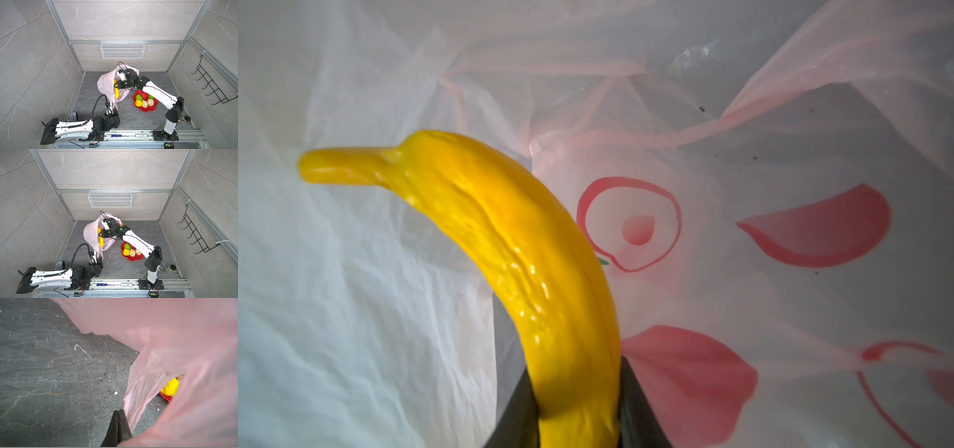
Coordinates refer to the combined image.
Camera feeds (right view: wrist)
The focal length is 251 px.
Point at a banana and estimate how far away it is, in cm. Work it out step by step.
Position in the image: (509, 232)
Edge pixels: (393, 147), (618, 402)
Size in the image = sqrt((618 - 393)^2 + (402 - 147)^2) = 340 px
Actual size: about 9.3 cm
Depth = focal length * actual size / size in the image = 251 * 9.3 / 340 = 6.9 cm
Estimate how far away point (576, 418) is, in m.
0.068
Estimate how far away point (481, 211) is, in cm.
6.9
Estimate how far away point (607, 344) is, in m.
0.073
